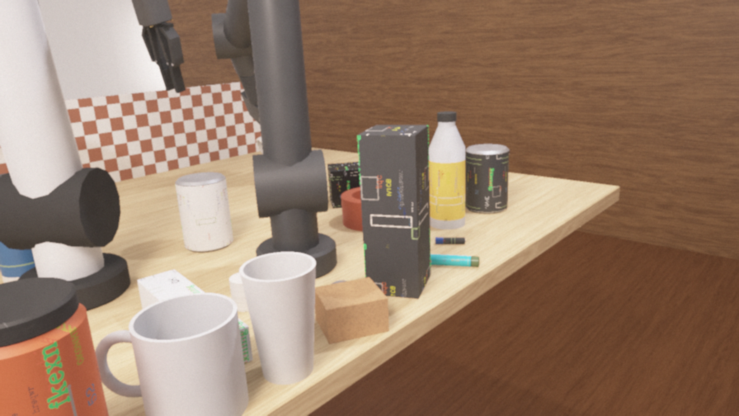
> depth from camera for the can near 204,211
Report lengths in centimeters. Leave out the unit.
82
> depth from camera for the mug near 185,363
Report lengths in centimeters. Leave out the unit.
42
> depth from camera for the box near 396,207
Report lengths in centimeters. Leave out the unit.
63
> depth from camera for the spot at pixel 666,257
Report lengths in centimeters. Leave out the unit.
258
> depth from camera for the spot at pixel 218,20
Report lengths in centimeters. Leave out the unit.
101
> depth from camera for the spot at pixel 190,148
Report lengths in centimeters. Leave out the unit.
147
